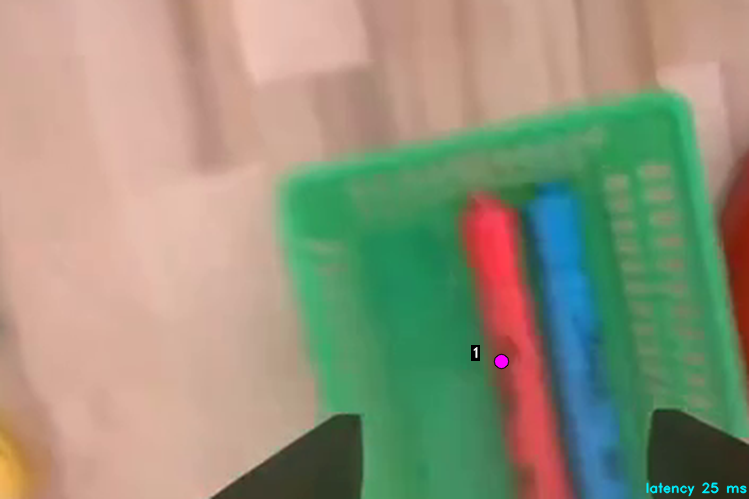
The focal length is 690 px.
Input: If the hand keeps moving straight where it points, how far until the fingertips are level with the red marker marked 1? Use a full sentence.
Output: Along the tool axis, the red marker marked 1 sits beyond the tool tip by 0.116 m.
